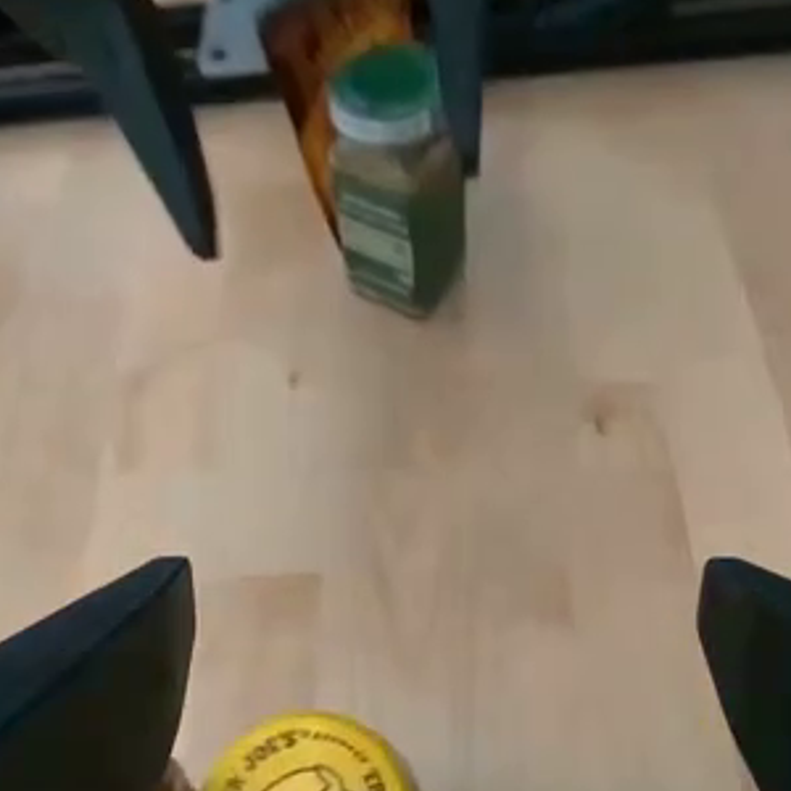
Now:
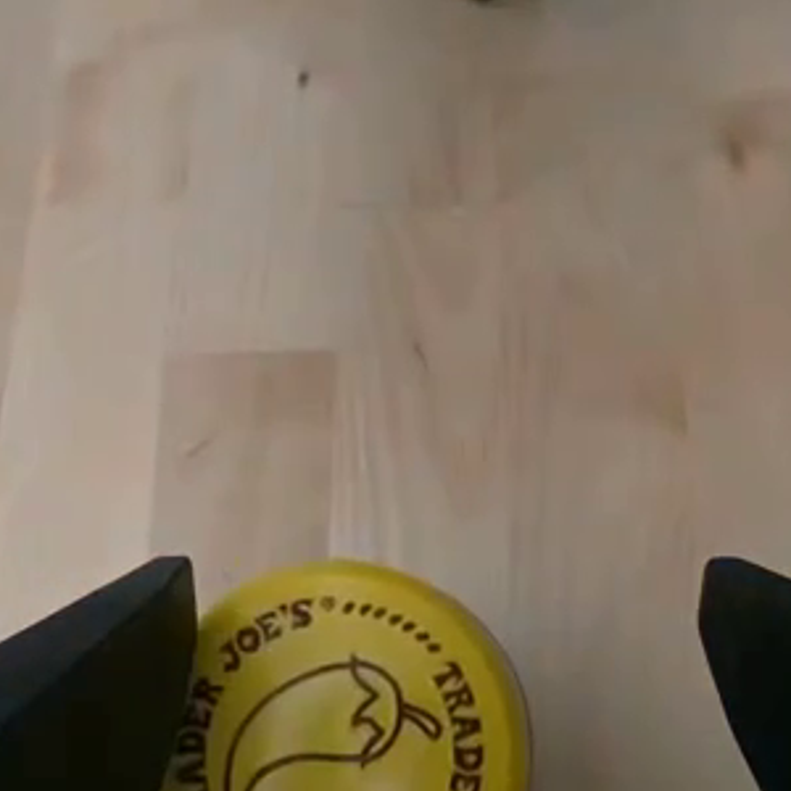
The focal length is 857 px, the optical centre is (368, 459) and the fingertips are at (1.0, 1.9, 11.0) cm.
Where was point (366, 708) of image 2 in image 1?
out of view
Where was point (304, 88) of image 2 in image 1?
[294, 387]
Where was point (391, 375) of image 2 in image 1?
[361, 590]
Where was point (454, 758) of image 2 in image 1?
out of view
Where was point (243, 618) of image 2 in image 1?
[258, 740]
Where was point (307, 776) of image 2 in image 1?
out of view
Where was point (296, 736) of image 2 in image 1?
out of view
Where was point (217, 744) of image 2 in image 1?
out of view
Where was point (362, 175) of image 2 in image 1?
[338, 447]
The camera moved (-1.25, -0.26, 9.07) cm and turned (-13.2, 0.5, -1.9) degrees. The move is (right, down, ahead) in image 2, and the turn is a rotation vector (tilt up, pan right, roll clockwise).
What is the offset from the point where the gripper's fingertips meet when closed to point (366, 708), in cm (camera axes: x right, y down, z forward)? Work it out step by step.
Match in image 1: out of view, so can't triangulate
Depth: about 10.3 cm
Right of the camera = (x - centre x) * depth / focal length = (366 - 368) * 10.3 / 857 = 0.0 cm
Down from the camera = (y - centre y) * depth / focal length = (708 - 459) * 10.3 / 857 = 3.0 cm
Offset = (right, down, depth) - fingertips = (0.0, 3.0, 10.3) - (1.0, 1.9, 11.0) = (-1.0, 1.1, -0.7) cm
Between the fingers? yes
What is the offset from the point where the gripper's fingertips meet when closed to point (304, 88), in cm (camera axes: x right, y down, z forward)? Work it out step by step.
Match in image 1: (294, 387)
Lens distortion: small
Corrected for the turn = (294, 387) rotated by (13.2, -0.5, 1.9) degrees = (289, 178)
Disparity in y = 178 - 88 = 90 px
Pixels from centre = 178 - 459 = -281 px
Depth = (focal length * move down - pixels from centre * move ahead) / disparity = (857 * (-0.26) - (-281) * 9.07) / 90 = (-222.82 - (-2548.67)) / 90 = 2325.85 / 90 = 25.8 cm
Right of the camera = (x - centre x) * depth / focal length = (304 - 368) * 25.8 / 857 = -1.9 cm
Down from the camera = (y - centre y) * depth / focal length = (88 - 459) * 25.8 / 857 = -11.2 cm
Offset = (right, down, depth) - fingertips = (-1.9, -11.2, 25.8) - (1.0, 1.9, 11.0) = (-2.9, -13.1, 14.8) cm
Between the fingers? no
